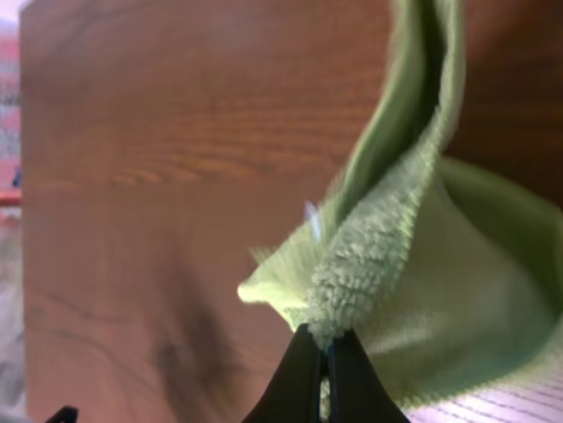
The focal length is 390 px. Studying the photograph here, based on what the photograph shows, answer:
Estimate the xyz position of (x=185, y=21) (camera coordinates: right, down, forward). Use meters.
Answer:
(-0.102, -0.205, 0.428)

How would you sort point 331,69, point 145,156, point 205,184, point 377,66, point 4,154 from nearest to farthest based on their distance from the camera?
point 377,66 → point 331,69 → point 205,184 → point 145,156 → point 4,154

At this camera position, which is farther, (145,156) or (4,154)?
(4,154)

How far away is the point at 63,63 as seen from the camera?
25.88 inches

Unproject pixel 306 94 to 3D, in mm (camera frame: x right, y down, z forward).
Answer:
(21, -96, 317)

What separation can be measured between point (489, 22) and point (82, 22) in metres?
0.594

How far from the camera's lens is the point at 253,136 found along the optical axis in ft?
1.182

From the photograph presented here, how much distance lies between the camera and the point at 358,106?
0.934 feet

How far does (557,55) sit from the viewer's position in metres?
0.198

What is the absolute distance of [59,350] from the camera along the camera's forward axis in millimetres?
695

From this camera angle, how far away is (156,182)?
18.61 inches

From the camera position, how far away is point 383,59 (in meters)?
0.270

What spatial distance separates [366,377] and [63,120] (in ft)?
2.358

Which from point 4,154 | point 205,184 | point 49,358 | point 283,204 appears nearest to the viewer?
point 283,204

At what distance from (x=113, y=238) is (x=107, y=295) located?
84 millimetres

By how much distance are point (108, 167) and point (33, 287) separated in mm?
380

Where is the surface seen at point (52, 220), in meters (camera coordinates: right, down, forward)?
(-0.390, 0.015, 0.701)

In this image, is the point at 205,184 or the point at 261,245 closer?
the point at 261,245

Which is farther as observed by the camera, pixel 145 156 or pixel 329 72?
pixel 145 156

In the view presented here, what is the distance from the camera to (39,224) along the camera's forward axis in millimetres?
747

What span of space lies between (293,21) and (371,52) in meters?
0.086

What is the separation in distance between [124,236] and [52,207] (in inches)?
10.07

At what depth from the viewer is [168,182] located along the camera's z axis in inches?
17.91
